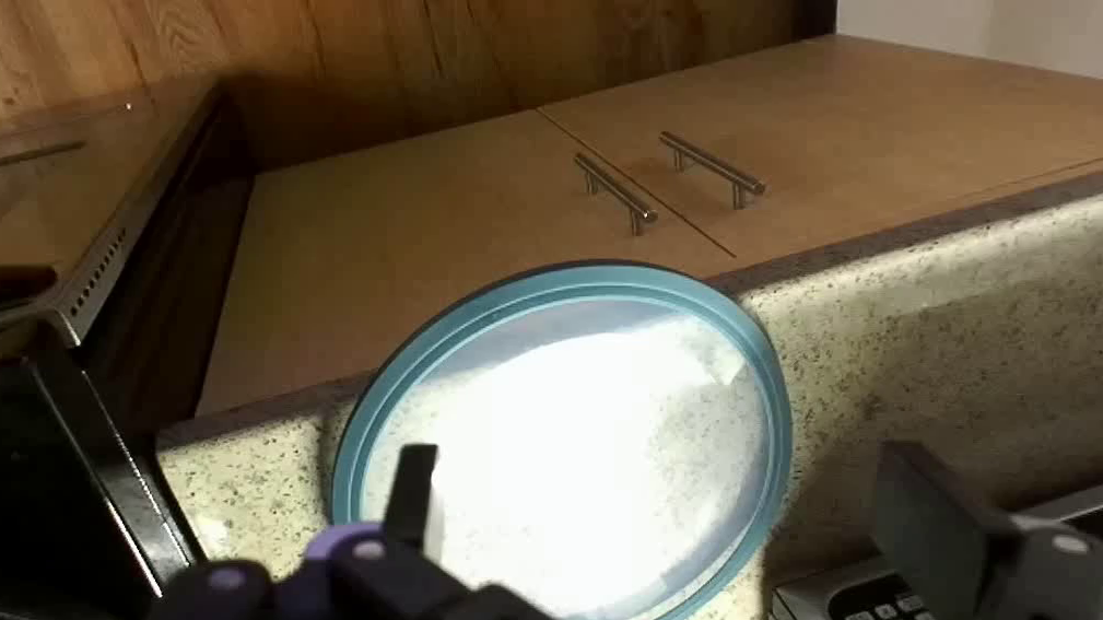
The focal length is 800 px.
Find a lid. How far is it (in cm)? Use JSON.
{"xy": [589, 386], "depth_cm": 47.8}
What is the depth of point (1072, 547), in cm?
11.7
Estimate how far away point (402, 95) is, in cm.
122.9
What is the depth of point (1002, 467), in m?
0.56
